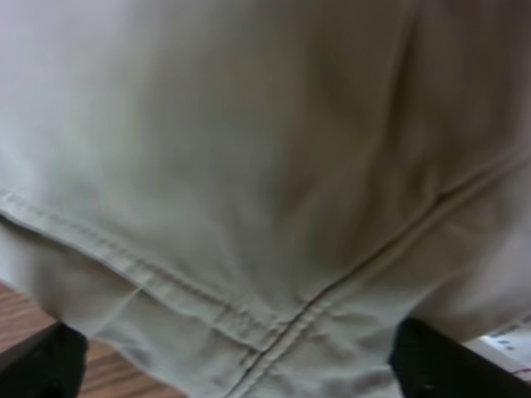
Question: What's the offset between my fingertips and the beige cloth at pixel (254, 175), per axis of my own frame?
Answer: right 0.4 cm, up 4.3 cm, forward 0.5 cm

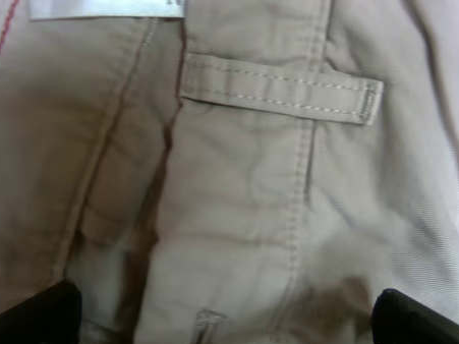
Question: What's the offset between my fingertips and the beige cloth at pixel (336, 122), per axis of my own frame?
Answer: right 3.3 cm, up 4.5 cm, forward 2.8 cm

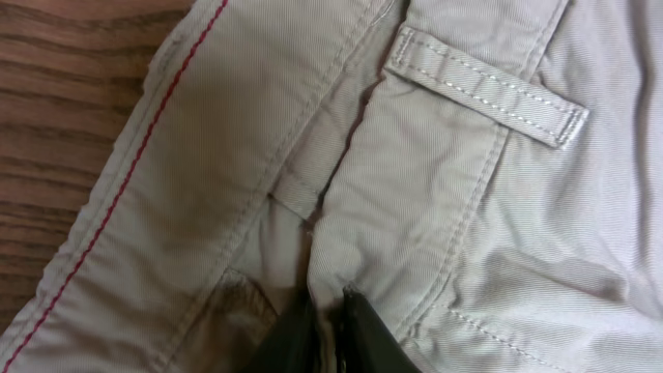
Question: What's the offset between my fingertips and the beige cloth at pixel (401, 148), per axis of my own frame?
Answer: right 2.0 cm, up 4.1 cm, forward 1.8 cm

